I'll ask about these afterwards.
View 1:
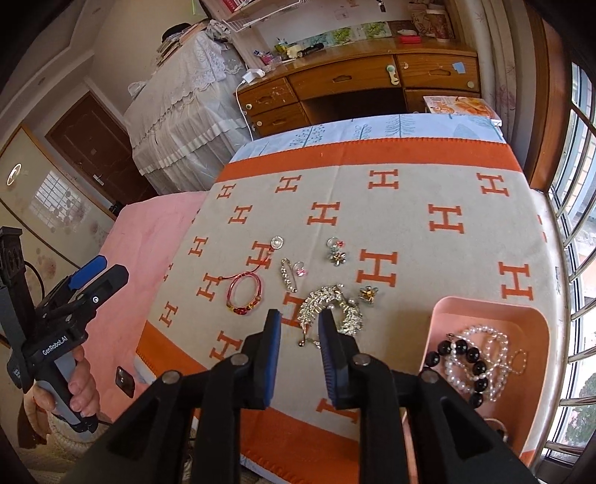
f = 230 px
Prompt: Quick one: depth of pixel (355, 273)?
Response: Around 26.2 cm.

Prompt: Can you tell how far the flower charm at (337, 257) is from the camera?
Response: The flower charm at (337, 257) sits about 27.5 cm away.

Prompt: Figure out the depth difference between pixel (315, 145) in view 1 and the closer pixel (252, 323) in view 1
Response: 14.7 cm behind.

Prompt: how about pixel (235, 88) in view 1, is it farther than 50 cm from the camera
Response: Yep.

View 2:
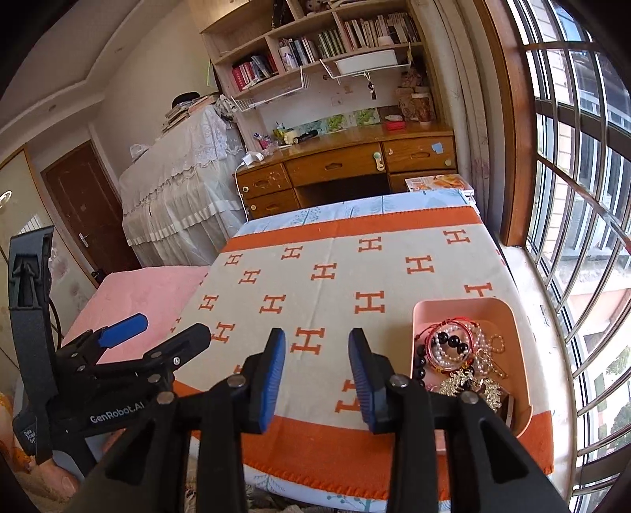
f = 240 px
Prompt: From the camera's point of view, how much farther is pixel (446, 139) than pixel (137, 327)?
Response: 62.9 cm.

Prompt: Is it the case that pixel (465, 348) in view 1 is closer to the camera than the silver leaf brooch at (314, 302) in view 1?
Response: Yep.

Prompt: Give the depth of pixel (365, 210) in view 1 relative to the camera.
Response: Roughly 30.1 cm.

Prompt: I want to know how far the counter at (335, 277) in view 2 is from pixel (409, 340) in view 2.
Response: About 18.5 cm, straight-line.

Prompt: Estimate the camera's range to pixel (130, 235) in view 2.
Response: 184.6 cm or so.

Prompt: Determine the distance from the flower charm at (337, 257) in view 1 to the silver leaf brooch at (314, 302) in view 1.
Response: Best guess: 6.1 cm.

